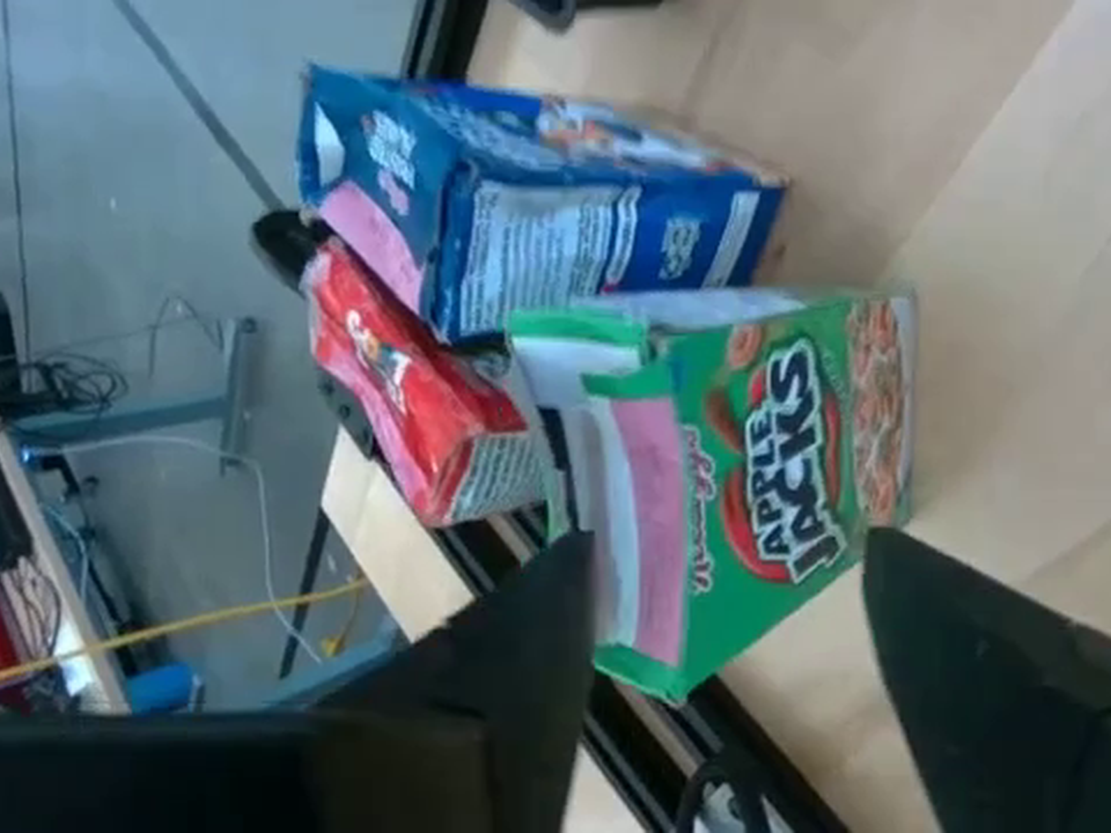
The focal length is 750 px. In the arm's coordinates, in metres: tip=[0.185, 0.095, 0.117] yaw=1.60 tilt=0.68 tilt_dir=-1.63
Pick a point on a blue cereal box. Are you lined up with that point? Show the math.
Blue cereal box: at (514, 200)
Spot straight below the gripper: (996, 384)
Gap right in the picture: about -0.083 m
Gap up in the picture: about 0.050 m
Picture right, in the arm's axes = (cos(yaw), sin(yaw)) = (cos(1.60), sin(1.60)) = (-0.029, 1.000)
Picture up, in the arm's axes = (-sin(yaw), cos(yaw)) = (-1.000, -0.029)
Move = gap right * picture right + gap up * picture up = -0.083 * (-0.029, 1.000) + 0.050 * (-1.000, -0.029) = (-0.048, -0.084) m
Target = tip + move = (0.185, 0.095) + (-0.048, -0.084) = (0.137, 0.011) m
Distance to move = sqrt((-0.048)^2 + (-0.084)^2) = 0.097 m
Lined up (within 0.02 m)? 0.097 >= 0.02, so no
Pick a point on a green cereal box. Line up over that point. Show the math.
Green cereal box: at (755, 355)
Spot straight below the gripper: (996, 384)
Gap right in the picture: about -0.017 m
Gap up in the picture: about 0.023 m
Picture right, in the arm's axes = (cos(yaw), sin(yaw)) = (cos(1.60), sin(1.60)) = (-0.029, 1.000)
Picture up, in the arm's axes = (-sin(yaw), cos(yaw)) = (-1.000, -0.029)
Move = gap right * picture right + gap up * picture up = -0.017 * (-0.029, 1.000) + 0.023 * (-1.000, -0.029) = (-0.023, -0.018) m
Target = tip + move = (0.185, 0.095) + (-0.023, -0.018) = (0.162, 0.077) m
Distance to move = sqrt((-0.023)^2 + (-0.018)^2) = 0.029 m
Lined up to begin with (within 0.02 m)? 0.029 >= 0.02, so no
